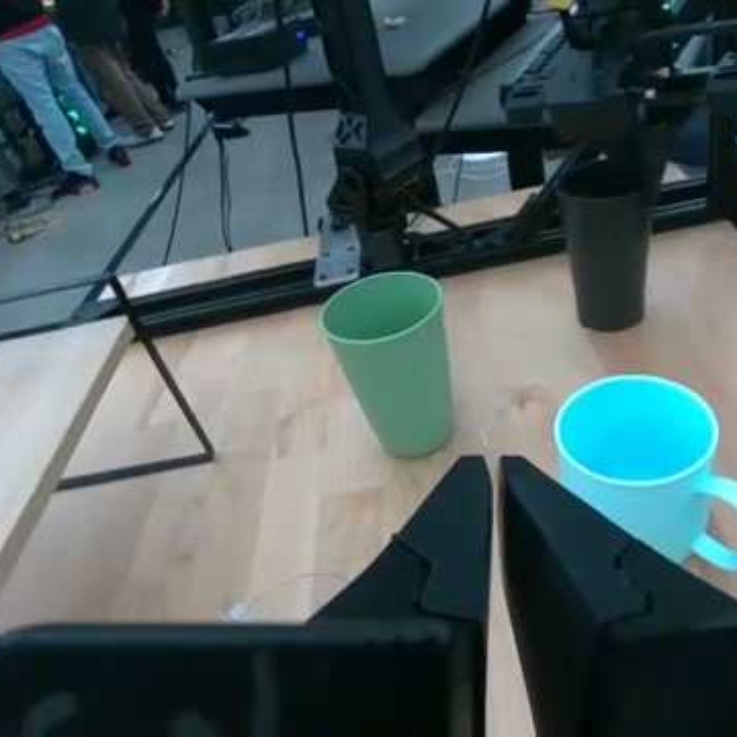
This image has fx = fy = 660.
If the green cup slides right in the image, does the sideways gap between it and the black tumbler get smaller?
yes

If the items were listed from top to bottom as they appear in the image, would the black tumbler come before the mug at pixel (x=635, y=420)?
yes

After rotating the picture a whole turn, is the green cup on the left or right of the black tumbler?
left

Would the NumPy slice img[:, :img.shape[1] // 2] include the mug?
no

